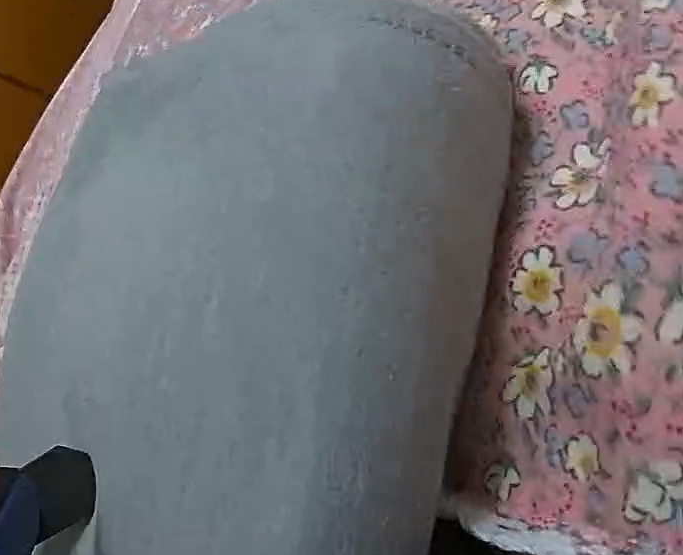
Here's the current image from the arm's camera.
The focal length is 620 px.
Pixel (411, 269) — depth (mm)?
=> roughly 101 millimeters
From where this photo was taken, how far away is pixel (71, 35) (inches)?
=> roughly 75.2 inches
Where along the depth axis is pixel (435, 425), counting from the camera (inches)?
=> roughly 3.9 inches
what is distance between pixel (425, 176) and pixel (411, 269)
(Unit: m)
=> roughly 0.017 meters
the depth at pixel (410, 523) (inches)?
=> roughly 3.7 inches
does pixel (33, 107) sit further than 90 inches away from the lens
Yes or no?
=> no
